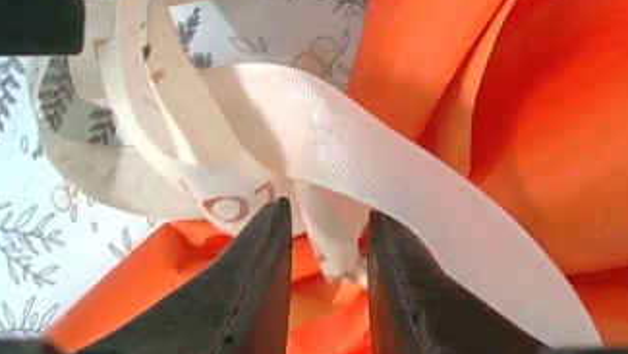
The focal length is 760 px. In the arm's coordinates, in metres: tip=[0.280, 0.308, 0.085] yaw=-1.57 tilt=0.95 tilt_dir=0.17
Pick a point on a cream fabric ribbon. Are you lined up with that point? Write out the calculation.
Cream fabric ribbon: pixel (227, 138)
Going straight down, the gripper lands at: (333, 222)
Gap right in the image ≈ -0.021 m
Gap up in the image ≈ 0.017 m
Image right, in the arm's axes = (cos(yaw), sin(yaw)) = (cos(-1.57), sin(-1.57)) = (0.001, -1.000)
Image up, in the arm's axes = (-sin(yaw), cos(yaw)) = (1.000, 0.001)
Move = gap right · image right + gap up · image up = -0.021 · (0.001, -1.000) + 0.017 · (1.000, 0.001) = (0.017, 0.021) m
Goal = tip + move = (0.280, 0.308) + (0.017, 0.021) = (0.297, 0.329) m
Length of the move = √(0.017² + 0.021²) = 0.027 m
Lined up (within 0.02 m)? 0.027 ≥ 0.02, so no
